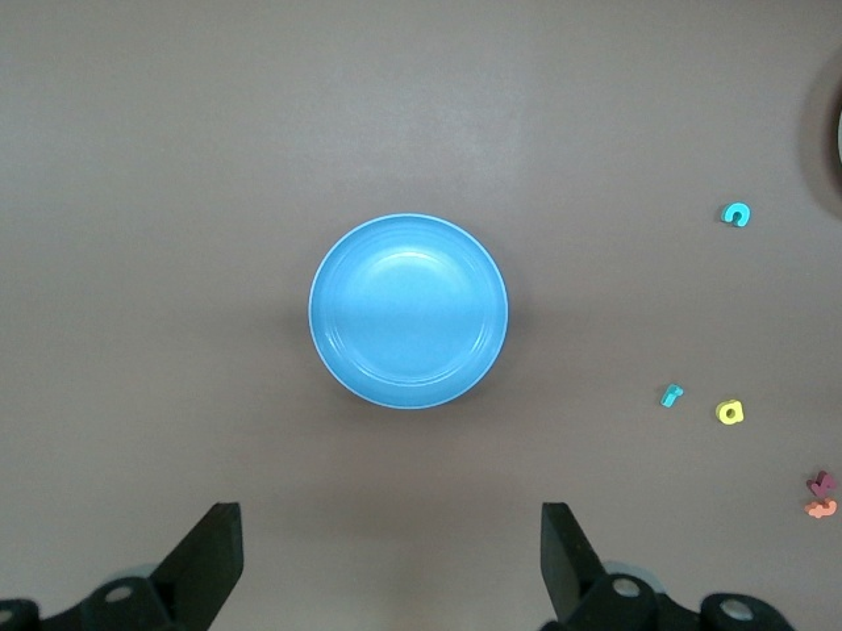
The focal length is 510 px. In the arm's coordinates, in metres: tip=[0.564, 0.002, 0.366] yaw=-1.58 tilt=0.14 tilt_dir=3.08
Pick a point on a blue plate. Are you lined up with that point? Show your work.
Blue plate: pixel (408, 295)
Spot straight below the gripper: (417, 299)
Offset right in the picture ≈ -0.008 m
Offset up in the picture ≈ 0.004 m
Picture right, in the arm's axes = (cos(yaw), sin(yaw)) = (cos(-1.58), sin(-1.58)) = (-0.009, -1.000)
Picture up, in the arm's axes = (-sin(yaw), cos(yaw)) = (1.000, -0.009)
Move = offset right · picture right + offset up · picture up = -0.008 · (-0.009, -1.000) + 0.004 · (1.000, -0.009) = (0.004, 0.008) m
New position = tip + move = (0.564, 0.002) + (0.004, 0.008) = (0.568, 0.010) m
Length of the move = √(0.004² + 0.008²) = 0.009 m
Lined up (within 0.02 m)? 0.009 < 0.02, so yes
